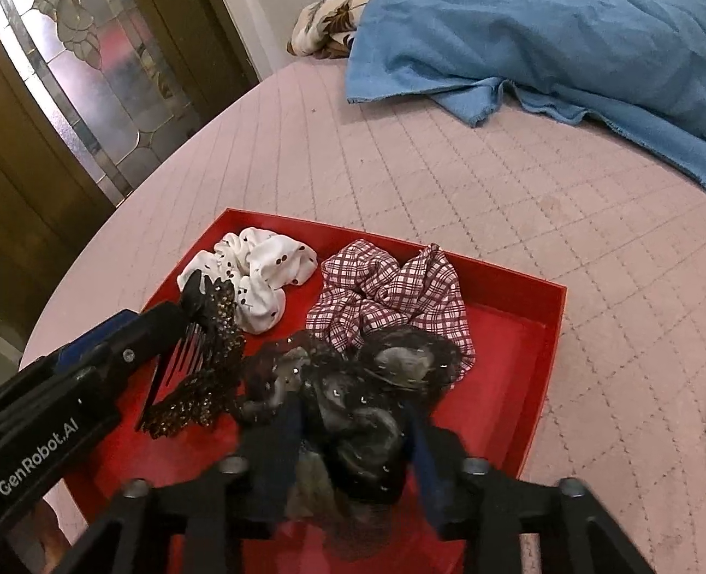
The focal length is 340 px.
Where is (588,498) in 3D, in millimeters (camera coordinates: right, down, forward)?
(58, 50, 54)

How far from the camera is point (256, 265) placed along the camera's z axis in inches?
7.43

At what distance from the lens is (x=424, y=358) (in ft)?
0.386

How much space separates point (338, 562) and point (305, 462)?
2.79 inches

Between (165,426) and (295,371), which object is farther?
(165,426)

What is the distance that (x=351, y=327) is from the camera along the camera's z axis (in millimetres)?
160

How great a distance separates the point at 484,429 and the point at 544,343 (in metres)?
0.056

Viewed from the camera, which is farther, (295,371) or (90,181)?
(90,181)

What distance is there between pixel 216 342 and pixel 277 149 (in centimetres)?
27.7

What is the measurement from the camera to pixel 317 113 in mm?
396

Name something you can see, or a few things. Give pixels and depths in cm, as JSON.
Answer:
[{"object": "pink quilt", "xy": [576, 221], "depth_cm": 20.6}, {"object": "dark sequinned scrunchie", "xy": [357, 396], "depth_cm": 10.5}]

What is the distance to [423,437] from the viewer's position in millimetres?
88

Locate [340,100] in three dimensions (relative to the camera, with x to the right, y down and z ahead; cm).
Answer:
(-1.6, -25.2, 40.0)

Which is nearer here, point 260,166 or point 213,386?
point 213,386

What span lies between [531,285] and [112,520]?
0.183 meters

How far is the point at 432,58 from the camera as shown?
1.118 feet

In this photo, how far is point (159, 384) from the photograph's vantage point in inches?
5.98

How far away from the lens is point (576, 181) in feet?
0.759
